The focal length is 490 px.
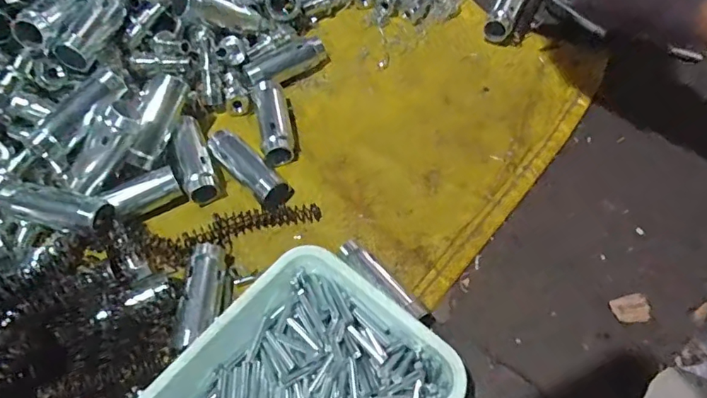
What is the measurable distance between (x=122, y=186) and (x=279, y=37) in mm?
184

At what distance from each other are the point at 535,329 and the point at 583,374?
3.5cm

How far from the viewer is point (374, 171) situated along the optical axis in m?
0.371

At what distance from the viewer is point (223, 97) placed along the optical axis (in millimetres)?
394

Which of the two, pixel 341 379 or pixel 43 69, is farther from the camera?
pixel 43 69

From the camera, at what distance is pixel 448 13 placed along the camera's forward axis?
445 mm

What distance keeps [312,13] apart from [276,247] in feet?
0.755

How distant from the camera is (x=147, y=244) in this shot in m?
0.334

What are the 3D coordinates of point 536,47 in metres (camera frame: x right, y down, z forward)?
(0.158, -0.131, 0.426)

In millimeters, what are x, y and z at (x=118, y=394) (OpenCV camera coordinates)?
(-127, 106, 267)

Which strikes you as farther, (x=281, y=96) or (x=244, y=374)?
(x=281, y=96)

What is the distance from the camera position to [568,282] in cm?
32.0

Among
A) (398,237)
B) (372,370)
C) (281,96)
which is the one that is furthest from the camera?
(281,96)

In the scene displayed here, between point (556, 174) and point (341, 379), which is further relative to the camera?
point (556, 174)

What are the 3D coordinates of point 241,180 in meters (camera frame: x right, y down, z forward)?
(-0.080, -0.013, 0.353)

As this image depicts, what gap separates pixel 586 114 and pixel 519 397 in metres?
0.225

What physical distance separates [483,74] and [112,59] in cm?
29.7

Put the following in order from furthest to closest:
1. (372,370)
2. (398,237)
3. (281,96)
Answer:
(281,96) → (398,237) → (372,370)

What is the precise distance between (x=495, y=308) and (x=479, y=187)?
8.9 centimetres

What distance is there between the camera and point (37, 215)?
31.7cm

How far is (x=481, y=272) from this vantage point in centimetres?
32.4

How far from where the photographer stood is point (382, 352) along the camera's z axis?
0.906 feet

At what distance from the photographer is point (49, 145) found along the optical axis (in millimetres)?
313
